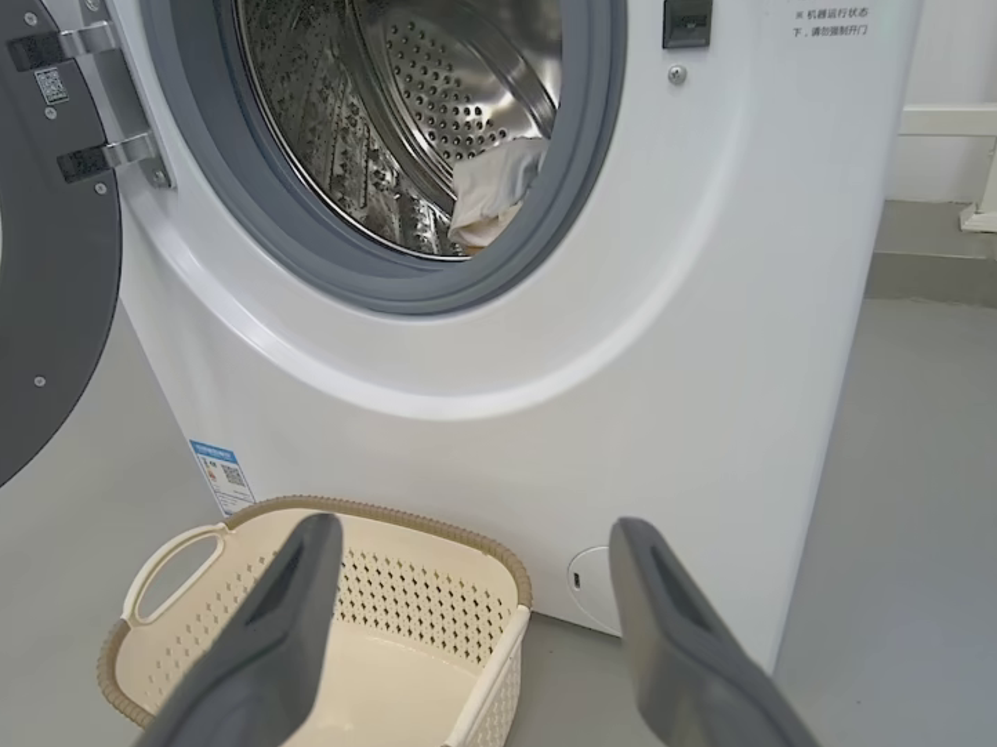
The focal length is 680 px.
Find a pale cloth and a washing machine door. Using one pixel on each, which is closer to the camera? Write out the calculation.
Pale cloth: pixel (492, 189), depth ≈ 51.9 cm
Washing machine door: pixel (39, 385), depth ≈ 46.8 cm
Compare the depths: 46.8 < 51.9
Closer to the camera: washing machine door
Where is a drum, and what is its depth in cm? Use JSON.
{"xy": [455, 65], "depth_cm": 63.7}
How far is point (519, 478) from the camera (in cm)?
47.2
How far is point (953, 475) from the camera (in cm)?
62.8
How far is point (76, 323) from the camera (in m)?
0.48
